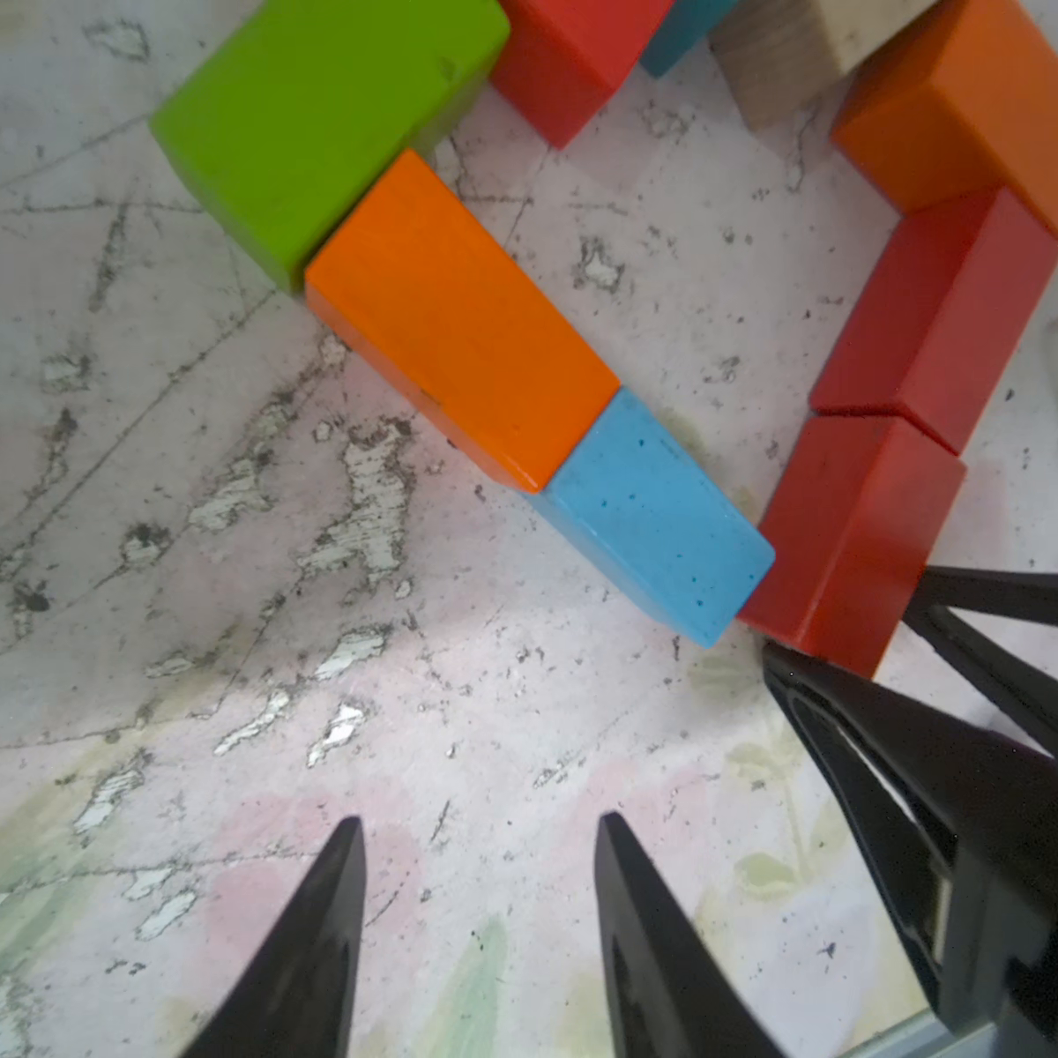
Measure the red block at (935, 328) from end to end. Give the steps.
Physical size: about 5.9 cm
Edges: (892, 413), (1006, 190)
Size in pixels = sqrt((1006 - 892)^2 + (413 - 190)^2) = 250 px
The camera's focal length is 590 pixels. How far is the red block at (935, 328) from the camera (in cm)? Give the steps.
Depth = focal length * physical size / size in pixels = 590 * 5.9 / 250 = 13.9 cm
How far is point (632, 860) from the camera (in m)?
0.08
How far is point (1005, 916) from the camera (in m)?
0.10
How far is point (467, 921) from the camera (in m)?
0.17
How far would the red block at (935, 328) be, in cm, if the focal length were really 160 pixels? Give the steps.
Depth = focal length * physical size / size in pixels = 160 * 5.9 / 250 = 3.8 cm
